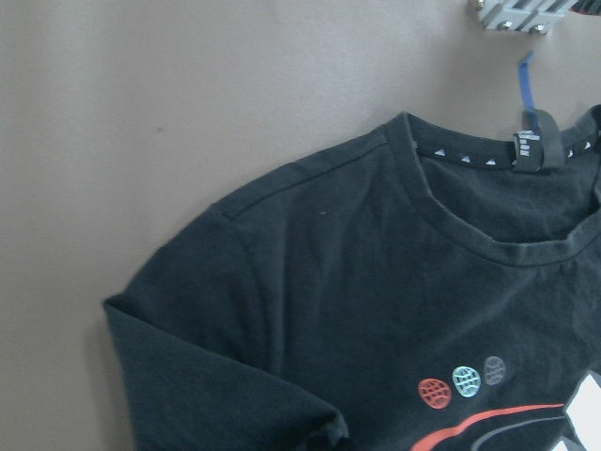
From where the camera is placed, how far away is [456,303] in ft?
0.903

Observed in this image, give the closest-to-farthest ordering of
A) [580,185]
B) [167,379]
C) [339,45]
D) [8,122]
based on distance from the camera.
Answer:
1. [167,379]
2. [8,122]
3. [339,45]
4. [580,185]

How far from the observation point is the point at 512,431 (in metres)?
0.266

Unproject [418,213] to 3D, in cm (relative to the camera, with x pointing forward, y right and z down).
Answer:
(28.5, 7.7, -0.9)

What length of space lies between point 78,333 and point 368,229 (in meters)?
0.173

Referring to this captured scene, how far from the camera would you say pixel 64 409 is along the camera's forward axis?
21.2 centimetres

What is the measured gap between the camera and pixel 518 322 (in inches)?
11.22

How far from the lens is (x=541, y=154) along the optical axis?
324 mm

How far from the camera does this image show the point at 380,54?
0.318 m

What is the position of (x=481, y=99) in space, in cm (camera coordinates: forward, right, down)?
(33.2, 13.7, -9.8)

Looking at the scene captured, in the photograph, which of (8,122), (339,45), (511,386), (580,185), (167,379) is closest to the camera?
(167,379)

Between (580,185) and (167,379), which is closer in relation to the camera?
(167,379)

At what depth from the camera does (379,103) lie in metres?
0.308

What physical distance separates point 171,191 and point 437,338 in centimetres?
18.2

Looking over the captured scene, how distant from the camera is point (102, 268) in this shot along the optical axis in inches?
9.18

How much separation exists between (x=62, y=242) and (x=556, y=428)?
31.5 cm

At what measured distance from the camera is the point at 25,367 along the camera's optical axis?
21.2 centimetres

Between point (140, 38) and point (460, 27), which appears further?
point (460, 27)

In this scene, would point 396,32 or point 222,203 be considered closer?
point 222,203

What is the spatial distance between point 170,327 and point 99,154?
106 mm

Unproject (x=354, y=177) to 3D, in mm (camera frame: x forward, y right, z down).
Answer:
(282, 35, -33)

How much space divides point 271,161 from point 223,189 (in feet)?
0.120

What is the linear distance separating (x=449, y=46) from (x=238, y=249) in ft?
0.757
